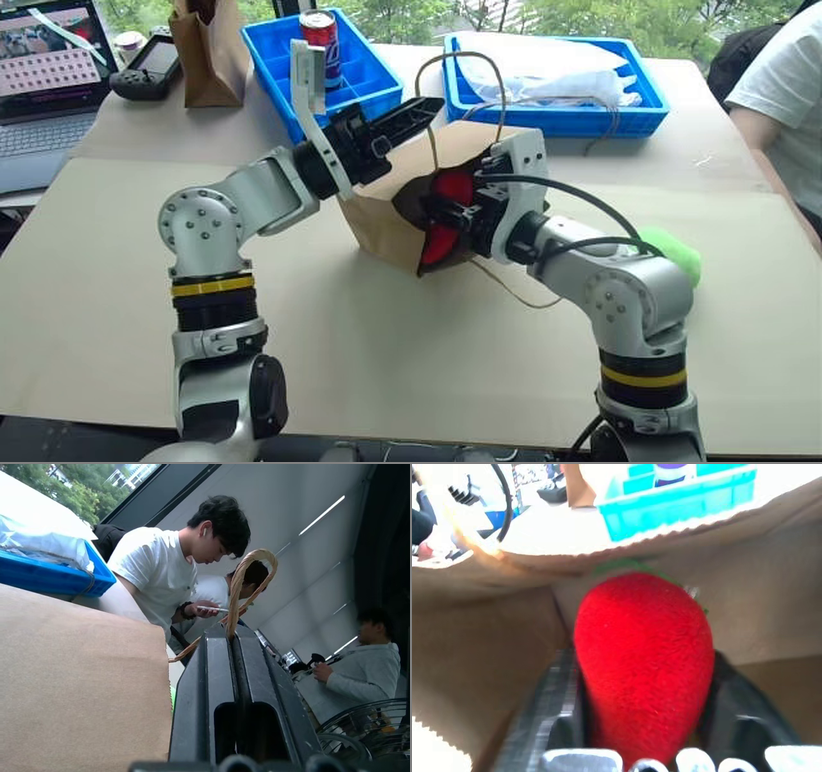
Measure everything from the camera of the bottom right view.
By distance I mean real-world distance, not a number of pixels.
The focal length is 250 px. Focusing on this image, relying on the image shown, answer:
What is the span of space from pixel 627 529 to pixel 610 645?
0.330 m

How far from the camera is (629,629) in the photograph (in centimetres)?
6.0

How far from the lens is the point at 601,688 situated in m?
0.062

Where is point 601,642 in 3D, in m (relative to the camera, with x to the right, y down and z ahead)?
(-0.003, 0.006, 0.062)

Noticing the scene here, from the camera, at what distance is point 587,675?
64mm

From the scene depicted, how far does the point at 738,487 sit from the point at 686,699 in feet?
1.091

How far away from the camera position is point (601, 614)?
0.210 ft

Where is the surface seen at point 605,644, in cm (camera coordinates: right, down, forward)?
(-0.2, 0.6, 6.2)

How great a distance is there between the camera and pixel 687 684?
5.9cm

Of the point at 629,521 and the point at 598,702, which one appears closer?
the point at 598,702

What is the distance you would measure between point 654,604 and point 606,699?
0.026 metres

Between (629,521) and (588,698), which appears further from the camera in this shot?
(629,521)

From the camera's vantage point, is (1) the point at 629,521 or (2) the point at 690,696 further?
(1) the point at 629,521

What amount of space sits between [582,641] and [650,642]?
0.058 ft

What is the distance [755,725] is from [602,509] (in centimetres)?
34.1

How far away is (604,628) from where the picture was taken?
0.063 metres

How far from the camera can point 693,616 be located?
0.208ft

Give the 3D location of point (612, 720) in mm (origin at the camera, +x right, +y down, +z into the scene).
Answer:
(0, 25, 62)

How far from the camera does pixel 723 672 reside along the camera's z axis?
6.9 centimetres

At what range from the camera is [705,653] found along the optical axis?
6.3 centimetres
